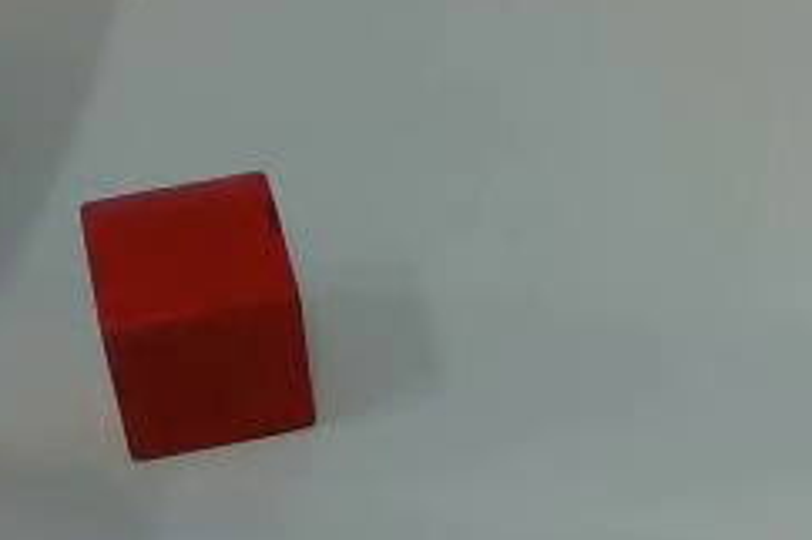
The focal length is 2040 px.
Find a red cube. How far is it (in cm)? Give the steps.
Pixel: (192, 316)
Edges: (174, 187), (226, 444)
Size in the image = √((226 - 174)² + (444 - 187)²) = 262 px
Physical size ≈ 6.7 cm
Distance from the camera = focal length · physical size / size in the image = 2040 · 6.7 / 262 = 52.2 cm
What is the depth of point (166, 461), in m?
0.528
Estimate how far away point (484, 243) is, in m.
0.577
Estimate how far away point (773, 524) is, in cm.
50.3
